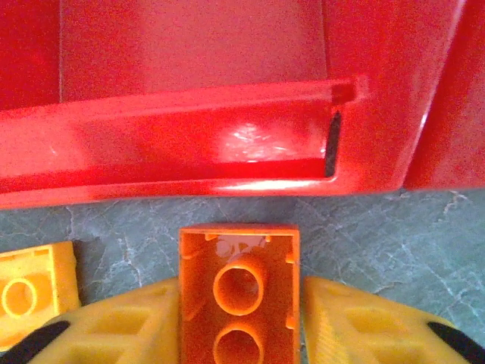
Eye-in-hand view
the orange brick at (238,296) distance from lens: 8.3 cm.
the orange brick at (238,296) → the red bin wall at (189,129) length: 4.9 cm.
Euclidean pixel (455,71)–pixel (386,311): 5.4 cm.
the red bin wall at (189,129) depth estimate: 6.0 cm.
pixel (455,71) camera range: 4.2 cm.
